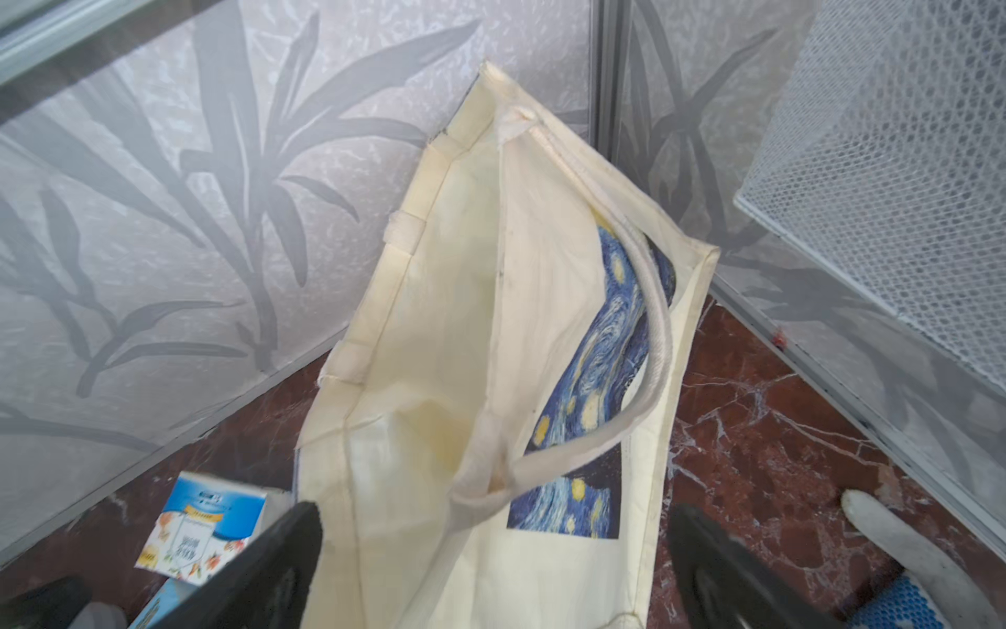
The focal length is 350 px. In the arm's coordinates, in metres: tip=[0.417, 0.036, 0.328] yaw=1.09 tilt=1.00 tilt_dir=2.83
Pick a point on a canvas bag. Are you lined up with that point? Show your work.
Canvas bag: pixel (498, 542)
Going straight down, the gripper lands at: (553, 526)
Error right in the picture ~ -0.024 m
Error up in the picture ~ -0.007 m
Picture right, in the arm's axes = (cos(yaw), sin(yaw)) = (cos(1.09), sin(1.09)) = (0.462, 0.887)
Picture up, in the arm's axes = (-sin(yaw), cos(yaw)) = (-0.887, 0.462)
Move = error right * picture right + error up * picture up = -0.024 * (0.462, 0.887) + (-0.007) * (-0.887, 0.462) = (-0.005, -0.025) m
Goal = tip + move = (0.417, 0.036) + (-0.005, -0.025) = (0.412, 0.011) m
Distance to move = sqrt((-0.005)**2 + (-0.025)**2) = 0.025 m
Lined up (within 0.02 m)? 0.025 >= 0.02, so no
